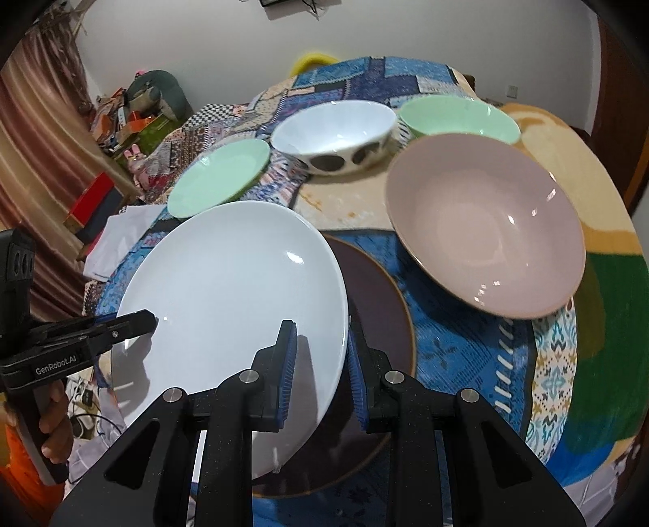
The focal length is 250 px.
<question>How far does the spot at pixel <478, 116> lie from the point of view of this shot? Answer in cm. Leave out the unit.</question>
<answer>22.7</answer>
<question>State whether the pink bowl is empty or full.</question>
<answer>The pink bowl is empty.</answer>
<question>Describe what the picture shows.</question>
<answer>A black two-fingered gripper reaches over a table with a patterned cloth, where several plates and bowls in white, green, pink and brown are set out.</answer>
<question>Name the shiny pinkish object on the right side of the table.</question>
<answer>A pink bowl</answer>
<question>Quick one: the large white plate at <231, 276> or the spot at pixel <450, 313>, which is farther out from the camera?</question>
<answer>large white plate at <231, 276></answer>
